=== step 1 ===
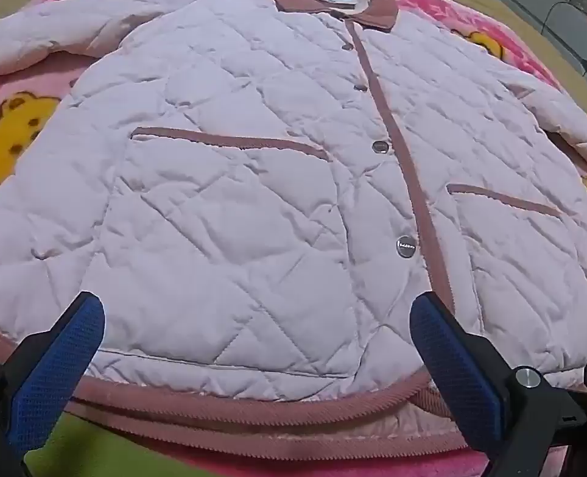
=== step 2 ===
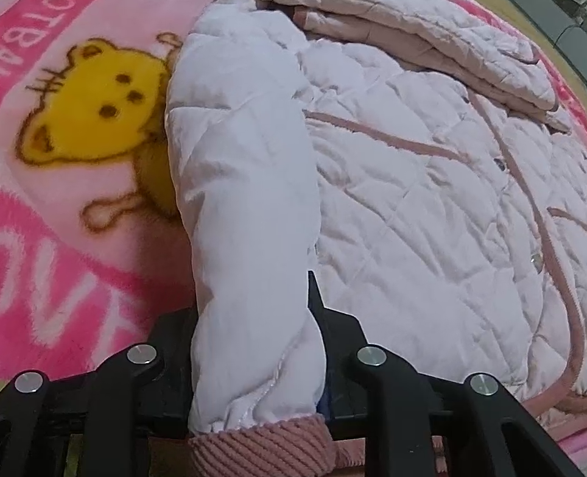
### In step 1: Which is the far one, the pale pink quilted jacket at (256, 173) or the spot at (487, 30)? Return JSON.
{"answer": "spot at (487, 30)"}

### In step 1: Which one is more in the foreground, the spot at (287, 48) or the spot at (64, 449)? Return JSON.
{"answer": "spot at (64, 449)"}

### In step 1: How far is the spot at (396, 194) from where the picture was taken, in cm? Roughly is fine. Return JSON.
{"answer_cm": 27}

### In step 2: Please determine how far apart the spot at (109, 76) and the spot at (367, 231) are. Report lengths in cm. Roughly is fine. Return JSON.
{"answer_cm": 22}

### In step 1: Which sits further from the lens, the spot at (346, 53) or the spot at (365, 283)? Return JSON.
{"answer": "spot at (346, 53)"}

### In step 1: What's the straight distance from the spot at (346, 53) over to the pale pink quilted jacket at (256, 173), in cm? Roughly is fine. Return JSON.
{"answer_cm": 26}

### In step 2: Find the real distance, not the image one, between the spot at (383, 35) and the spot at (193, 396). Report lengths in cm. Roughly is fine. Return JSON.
{"answer_cm": 37}

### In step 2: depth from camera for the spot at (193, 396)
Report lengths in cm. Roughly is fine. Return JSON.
{"answer_cm": 8}

